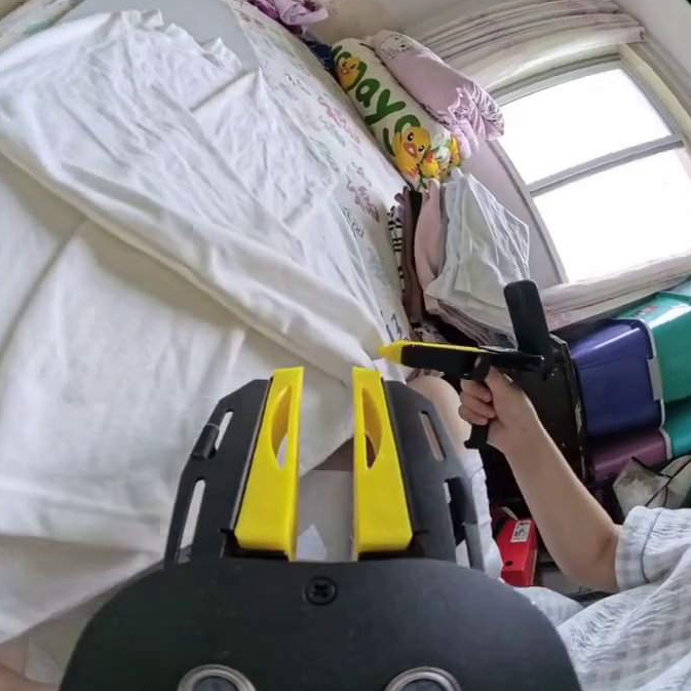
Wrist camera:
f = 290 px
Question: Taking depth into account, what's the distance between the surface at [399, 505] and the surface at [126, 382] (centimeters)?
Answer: 16.2 cm

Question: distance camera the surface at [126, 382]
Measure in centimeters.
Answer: 13.8 cm

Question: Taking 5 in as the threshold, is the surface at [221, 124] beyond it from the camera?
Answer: yes

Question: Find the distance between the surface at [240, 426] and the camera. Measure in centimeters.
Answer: 8.7 cm

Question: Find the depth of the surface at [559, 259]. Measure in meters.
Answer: 1.426 m

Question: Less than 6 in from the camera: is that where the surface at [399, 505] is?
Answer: yes

